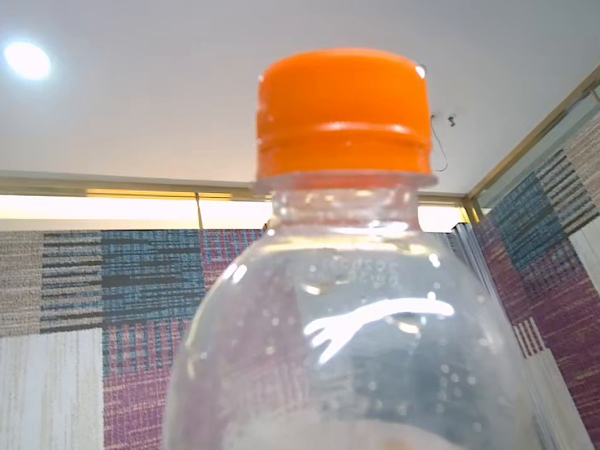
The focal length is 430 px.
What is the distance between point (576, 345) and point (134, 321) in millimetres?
693

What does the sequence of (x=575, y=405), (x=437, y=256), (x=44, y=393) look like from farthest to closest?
(x=575, y=405) → (x=44, y=393) → (x=437, y=256)

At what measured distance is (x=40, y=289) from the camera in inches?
22.52

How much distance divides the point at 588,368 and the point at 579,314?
0.083 m

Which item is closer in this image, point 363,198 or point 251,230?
point 363,198

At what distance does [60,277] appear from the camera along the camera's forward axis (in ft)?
1.921

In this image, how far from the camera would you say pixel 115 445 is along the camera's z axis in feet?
1.699

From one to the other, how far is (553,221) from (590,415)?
31.0 centimetres

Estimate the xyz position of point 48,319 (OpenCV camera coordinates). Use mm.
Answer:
(-301, 109, 559)

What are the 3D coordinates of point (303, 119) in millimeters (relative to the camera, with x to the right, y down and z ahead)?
(1, -17, 74)

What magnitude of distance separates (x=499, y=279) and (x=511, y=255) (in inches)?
2.27

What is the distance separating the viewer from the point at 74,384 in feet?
1.753

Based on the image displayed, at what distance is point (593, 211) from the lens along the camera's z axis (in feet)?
2.085

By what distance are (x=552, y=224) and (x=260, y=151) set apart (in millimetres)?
772

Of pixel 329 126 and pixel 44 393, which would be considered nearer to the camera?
pixel 329 126

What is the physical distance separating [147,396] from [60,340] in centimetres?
12.1

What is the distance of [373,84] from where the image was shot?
0.240ft

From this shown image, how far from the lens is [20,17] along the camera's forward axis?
1537 mm

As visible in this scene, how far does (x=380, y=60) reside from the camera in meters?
0.074

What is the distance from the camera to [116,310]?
0.588 meters

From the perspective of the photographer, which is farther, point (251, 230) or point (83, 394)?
point (251, 230)

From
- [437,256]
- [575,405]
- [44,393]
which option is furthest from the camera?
[575,405]

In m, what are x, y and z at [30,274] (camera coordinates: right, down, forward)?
(-0.331, 0.059, 0.577)
